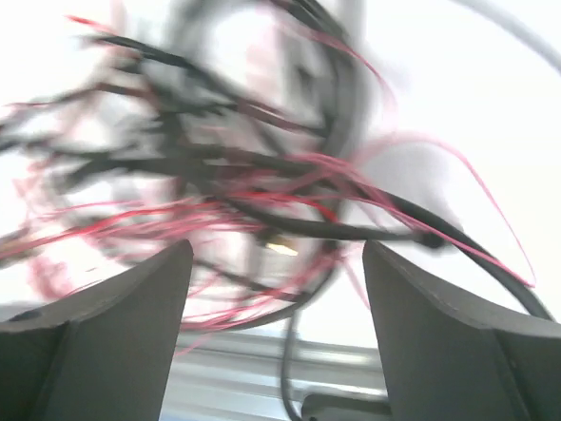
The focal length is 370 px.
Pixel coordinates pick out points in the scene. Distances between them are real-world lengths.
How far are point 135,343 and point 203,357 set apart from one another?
24.3 centimetres

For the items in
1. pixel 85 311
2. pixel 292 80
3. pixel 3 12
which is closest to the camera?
pixel 85 311

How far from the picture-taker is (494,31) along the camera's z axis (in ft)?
0.667

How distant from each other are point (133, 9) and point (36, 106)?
5.11 inches

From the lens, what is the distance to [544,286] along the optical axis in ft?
0.720

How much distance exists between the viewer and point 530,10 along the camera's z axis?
0.197 metres

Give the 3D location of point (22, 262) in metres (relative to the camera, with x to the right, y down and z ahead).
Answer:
(-0.258, 0.052, 0.366)

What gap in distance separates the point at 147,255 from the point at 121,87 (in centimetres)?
13.6

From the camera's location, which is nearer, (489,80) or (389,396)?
(389,396)

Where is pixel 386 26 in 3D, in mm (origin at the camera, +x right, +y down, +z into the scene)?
(63, -110, 220)

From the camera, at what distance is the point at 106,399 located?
0.259ft

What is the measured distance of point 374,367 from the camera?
269 mm

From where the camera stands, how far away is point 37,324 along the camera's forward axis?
6.7cm

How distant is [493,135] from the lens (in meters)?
0.213

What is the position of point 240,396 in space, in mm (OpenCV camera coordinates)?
(-34, 156, 309)

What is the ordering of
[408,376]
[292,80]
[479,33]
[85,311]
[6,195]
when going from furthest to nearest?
[6,195] → [292,80] → [479,33] → [408,376] → [85,311]

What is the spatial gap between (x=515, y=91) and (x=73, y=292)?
391 mm

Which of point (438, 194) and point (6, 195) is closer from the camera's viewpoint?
point (438, 194)

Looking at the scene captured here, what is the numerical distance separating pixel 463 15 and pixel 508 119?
0.064 meters

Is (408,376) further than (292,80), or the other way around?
(292,80)

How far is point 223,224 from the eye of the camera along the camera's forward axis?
0.279 meters

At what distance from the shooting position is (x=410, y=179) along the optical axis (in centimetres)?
23.2
